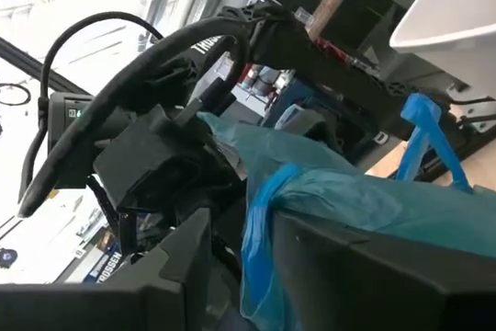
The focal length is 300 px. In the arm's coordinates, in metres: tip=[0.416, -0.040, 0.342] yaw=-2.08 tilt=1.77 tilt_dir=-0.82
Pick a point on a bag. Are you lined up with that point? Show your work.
Bag: pixel (269, 207)
Where the gripper would land if lowered vertically: (238, 218)
Gap right in the picture ≈ 0.010 m
Gap up in the picture ≈ -0.009 m, after correcting for the viewing angle (in raw pixels, the point is above the landing spot)
Picture right, in the arm's axes = (cos(yaw), sin(yaw)) = (cos(-2.08), sin(-2.08)) = (-0.487, -0.873)
Picture up, in the arm's axes = (-sin(yaw), cos(yaw)) = (0.873, -0.487)
Move = gap right · picture right + gap up · picture up = 0.010 · (-0.487, -0.873) + (-0.009) · (0.873, -0.487) = (-0.013, -0.004) m
New position = tip + move = (0.416, -0.040) + (-0.013, -0.004) = (0.403, -0.044) m
Length of the move = √((-0.013)² + (-0.004)²) = 0.014 m
Lined up (within 0.02 m)? 0.014 < 0.02, so yes
